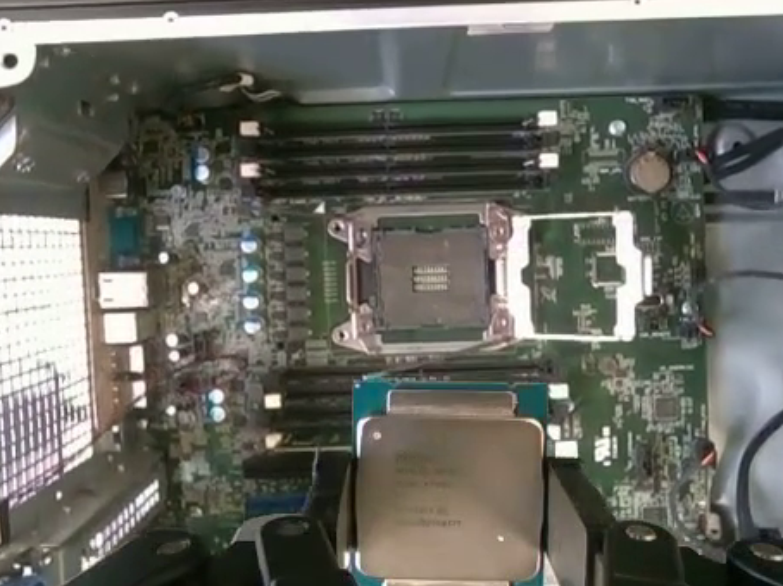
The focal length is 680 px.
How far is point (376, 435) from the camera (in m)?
0.158
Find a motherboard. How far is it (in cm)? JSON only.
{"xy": [511, 240], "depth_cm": 34.4}
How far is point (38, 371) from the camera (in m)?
0.274
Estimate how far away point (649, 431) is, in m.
0.358
